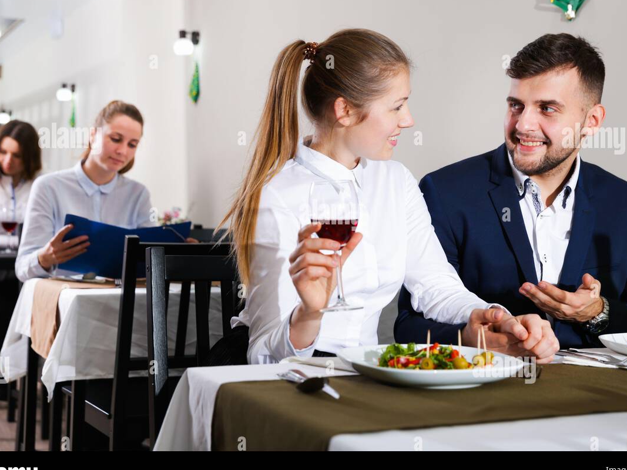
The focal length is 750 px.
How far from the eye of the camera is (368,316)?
1.69 meters

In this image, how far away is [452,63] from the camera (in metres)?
2.99

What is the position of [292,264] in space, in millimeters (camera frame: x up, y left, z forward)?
(-49, 35, 1224)

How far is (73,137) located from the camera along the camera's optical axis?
8578 mm

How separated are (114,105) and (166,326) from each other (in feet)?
7.85

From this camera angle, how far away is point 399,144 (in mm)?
3436

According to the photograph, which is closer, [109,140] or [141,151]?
[109,140]

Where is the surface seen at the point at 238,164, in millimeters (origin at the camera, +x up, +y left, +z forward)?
(452, 480, 4830)

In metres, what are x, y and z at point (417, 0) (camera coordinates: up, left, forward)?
(1.00, -0.44, 3.18)

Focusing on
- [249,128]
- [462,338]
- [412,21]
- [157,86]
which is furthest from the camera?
[157,86]

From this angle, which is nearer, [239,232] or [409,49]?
[239,232]

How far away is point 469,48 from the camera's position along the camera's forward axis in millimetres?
2897

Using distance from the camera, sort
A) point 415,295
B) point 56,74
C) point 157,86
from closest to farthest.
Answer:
point 415,295 → point 157,86 → point 56,74

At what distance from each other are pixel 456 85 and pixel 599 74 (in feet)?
2.97

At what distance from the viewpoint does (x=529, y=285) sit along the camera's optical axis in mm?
1536

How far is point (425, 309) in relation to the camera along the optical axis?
1.76 metres

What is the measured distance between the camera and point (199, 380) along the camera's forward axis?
43.4 inches

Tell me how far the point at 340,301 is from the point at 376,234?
545mm

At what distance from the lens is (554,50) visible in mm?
2022

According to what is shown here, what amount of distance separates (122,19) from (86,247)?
4235 millimetres

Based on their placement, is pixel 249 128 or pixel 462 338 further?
pixel 249 128

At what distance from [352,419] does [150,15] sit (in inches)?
228

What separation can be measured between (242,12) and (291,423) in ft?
14.2
